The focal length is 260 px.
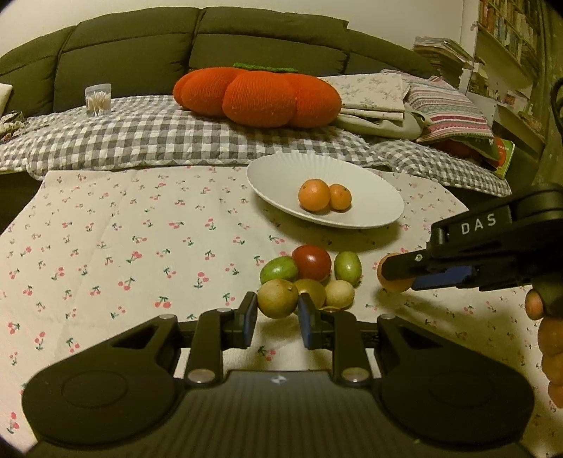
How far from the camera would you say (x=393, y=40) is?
962 millimetres

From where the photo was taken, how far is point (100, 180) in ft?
1.116

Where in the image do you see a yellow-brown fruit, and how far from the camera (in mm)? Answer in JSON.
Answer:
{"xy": [277, 299], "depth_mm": 146}

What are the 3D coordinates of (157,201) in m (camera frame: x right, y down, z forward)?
(-0.156, -0.046, 0.314)

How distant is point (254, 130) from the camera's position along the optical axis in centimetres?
44.6

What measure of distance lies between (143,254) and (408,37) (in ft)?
5.055

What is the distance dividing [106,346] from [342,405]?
70mm

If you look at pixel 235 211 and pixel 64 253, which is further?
pixel 235 211

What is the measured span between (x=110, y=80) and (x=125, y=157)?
62.3cm

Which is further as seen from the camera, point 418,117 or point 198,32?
point 198,32

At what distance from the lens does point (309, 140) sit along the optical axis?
1.541 feet

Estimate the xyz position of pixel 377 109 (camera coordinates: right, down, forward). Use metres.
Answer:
(0.262, -0.334, 0.596)

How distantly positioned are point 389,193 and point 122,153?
1.378 feet

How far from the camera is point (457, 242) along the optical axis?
0.107m

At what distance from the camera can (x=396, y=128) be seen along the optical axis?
0.598 metres

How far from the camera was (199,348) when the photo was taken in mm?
74

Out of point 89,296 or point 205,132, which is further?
point 205,132

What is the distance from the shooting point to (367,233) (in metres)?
0.312
